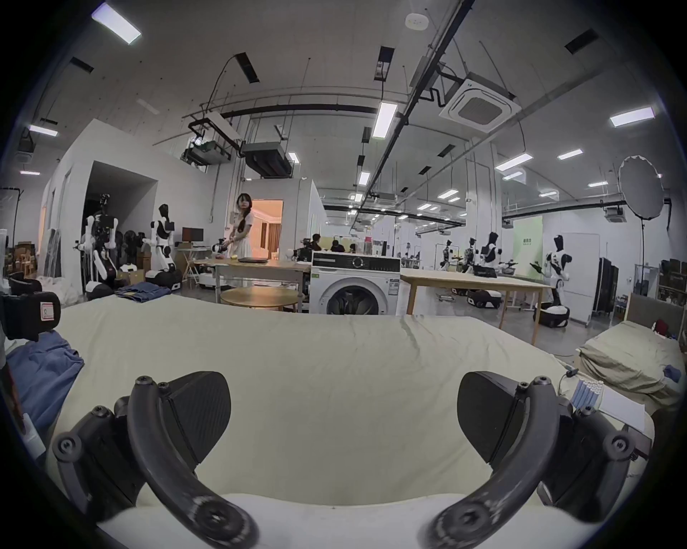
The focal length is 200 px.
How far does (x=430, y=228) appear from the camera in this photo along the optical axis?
7658 mm

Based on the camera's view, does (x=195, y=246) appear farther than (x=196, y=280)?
Yes

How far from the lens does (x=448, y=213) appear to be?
7699mm

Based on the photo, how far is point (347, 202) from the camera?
8.419 m

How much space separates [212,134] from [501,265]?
7.742 meters

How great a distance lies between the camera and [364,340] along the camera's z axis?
0.644 m

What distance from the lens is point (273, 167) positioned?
5.112 m

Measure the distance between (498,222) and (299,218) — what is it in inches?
256.39

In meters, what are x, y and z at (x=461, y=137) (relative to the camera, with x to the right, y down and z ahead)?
(4.064, -4.720, 5.169)

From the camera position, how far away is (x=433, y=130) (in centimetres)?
523.2

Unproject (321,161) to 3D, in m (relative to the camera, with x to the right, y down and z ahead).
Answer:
(-0.964, -4.902, 7.901)

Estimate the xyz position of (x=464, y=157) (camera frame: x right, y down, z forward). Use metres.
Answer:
(3.865, -3.755, 5.062)

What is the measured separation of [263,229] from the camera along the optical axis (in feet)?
21.454

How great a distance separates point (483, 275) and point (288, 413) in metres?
2.137

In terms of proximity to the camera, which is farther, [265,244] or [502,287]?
[265,244]

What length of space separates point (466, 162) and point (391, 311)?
7.163 meters

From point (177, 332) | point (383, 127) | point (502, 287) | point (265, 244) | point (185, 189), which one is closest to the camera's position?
point (177, 332)

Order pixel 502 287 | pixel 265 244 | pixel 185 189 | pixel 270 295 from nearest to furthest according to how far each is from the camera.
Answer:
pixel 502 287, pixel 270 295, pixel 185 189, pixel 265 244

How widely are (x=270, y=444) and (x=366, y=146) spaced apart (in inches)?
344.63

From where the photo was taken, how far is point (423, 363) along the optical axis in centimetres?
49.2

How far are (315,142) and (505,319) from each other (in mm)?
8146

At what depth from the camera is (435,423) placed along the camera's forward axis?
0.902 ft

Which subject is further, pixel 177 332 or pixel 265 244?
pixel 265 244
